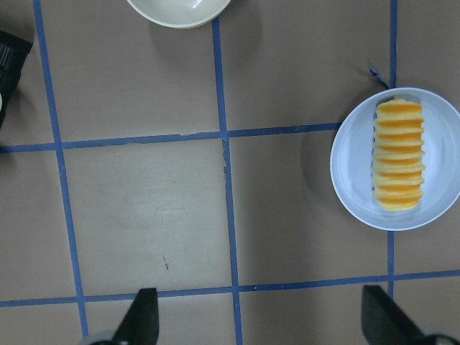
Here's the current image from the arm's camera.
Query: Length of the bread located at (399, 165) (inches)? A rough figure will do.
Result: 6 in end to end.
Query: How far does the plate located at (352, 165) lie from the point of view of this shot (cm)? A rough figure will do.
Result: 49 cm.
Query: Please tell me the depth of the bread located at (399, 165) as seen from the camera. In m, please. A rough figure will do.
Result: Close to 0.44 m.
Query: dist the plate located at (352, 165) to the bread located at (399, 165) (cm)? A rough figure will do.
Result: 6 cm or so.
